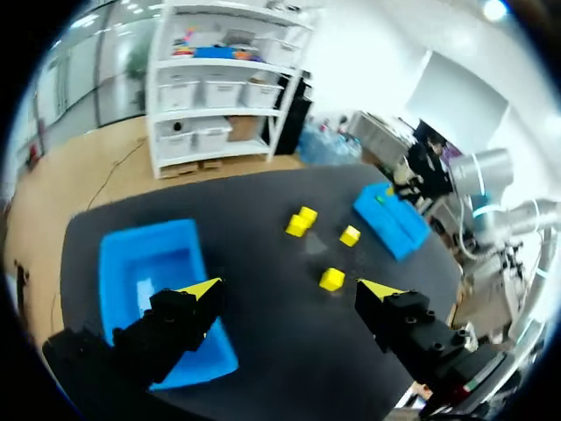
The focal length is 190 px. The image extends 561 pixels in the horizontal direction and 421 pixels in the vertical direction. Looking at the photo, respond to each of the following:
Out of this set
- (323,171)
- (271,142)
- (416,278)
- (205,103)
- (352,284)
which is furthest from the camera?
(271,142)

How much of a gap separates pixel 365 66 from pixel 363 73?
0.121 meters

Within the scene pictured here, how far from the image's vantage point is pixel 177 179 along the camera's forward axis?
1.360m

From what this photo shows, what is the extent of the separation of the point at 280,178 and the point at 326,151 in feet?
4.743

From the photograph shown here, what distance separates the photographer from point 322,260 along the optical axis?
1.238 feet

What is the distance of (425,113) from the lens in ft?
7.137

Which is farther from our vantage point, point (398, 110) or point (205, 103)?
point (398, 110)

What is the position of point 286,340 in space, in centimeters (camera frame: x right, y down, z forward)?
(-0.5, 20.5, 25.0)

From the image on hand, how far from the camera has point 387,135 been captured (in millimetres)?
2400

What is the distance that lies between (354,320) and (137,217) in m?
0.494

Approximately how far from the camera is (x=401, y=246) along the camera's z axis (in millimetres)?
422

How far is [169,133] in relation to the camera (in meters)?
1.141

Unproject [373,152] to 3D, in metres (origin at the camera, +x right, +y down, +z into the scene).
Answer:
(1.412, -1.038, 2.725)

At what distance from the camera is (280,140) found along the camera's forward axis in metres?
1.841

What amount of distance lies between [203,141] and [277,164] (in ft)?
2.677

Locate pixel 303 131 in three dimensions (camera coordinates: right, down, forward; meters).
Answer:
(0.164, -0.934, 1.920)

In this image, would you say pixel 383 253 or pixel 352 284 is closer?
pixel 352 284

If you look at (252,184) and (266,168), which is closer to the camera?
(252,184)

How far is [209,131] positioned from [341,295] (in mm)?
1482

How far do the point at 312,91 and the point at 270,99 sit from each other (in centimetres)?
78.0

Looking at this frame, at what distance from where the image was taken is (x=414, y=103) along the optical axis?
227.9cm

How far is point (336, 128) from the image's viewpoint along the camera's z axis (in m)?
2.179

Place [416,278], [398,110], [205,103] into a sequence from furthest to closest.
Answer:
[398,110], [205,103], [416,278]
